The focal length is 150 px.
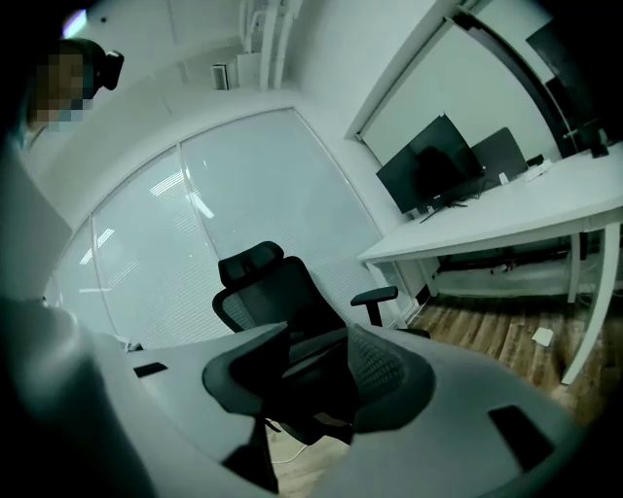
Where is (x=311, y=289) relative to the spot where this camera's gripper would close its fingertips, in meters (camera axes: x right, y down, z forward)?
(0.002, 0.177, 0.773)

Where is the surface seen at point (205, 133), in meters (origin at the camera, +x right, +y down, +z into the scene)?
(-1.042, -1.151, 1.018)

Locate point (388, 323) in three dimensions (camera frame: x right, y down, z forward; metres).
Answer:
(0.704, 0.666, 1.202)

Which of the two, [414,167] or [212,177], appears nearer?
[414,167]

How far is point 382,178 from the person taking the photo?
3.533ft

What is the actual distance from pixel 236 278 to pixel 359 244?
976 mm

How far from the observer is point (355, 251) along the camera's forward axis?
47.67 inches

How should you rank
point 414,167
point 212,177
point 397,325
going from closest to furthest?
point 414,167 < point 212,177 < point 397,325

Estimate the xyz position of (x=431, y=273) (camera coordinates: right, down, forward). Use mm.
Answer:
(1310, 245, 1363)

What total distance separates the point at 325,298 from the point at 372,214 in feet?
2.82

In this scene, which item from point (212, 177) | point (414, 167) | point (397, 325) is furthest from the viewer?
point (397, 325)

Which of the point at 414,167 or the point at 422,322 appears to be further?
the point at 422,322

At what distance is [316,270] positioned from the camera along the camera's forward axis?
1.10m

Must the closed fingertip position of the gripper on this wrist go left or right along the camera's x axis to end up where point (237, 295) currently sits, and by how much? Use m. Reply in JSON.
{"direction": "left", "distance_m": 0.367}

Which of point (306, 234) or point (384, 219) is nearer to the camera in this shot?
point (306, 234)

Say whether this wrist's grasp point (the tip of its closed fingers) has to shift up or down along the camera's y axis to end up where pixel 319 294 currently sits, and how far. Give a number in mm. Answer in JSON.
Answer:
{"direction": "down", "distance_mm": 204}

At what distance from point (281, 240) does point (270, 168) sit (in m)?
0.64

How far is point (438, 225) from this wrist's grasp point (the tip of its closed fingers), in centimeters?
92.1

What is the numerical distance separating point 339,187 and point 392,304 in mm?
1137

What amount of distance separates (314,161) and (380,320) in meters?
1.37

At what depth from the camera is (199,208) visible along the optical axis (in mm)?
935

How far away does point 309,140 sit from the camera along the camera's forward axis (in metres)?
1.28

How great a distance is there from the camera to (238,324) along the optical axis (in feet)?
2.00

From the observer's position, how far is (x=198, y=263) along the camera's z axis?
879 mm

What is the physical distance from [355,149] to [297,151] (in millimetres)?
664

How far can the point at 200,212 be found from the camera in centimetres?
93.3

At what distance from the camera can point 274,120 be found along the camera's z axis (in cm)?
122.3
